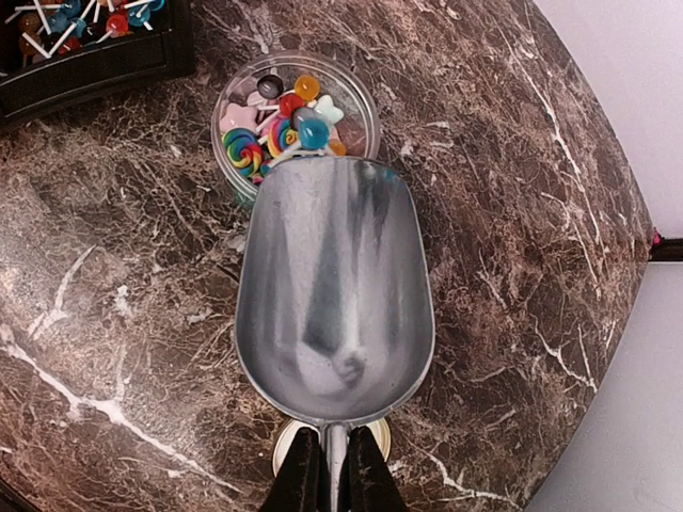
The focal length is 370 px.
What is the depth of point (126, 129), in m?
0.190
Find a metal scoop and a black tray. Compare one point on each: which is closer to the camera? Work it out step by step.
Metal scoop: at (335, 319), depth ≈ 10.6 cm
Black tray: at (139, 59), depth ≈ 14.6 cm
Compare the depths: 10.6 < 14.6
Answer: metal scoop
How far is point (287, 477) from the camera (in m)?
0.067
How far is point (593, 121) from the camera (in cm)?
36.4
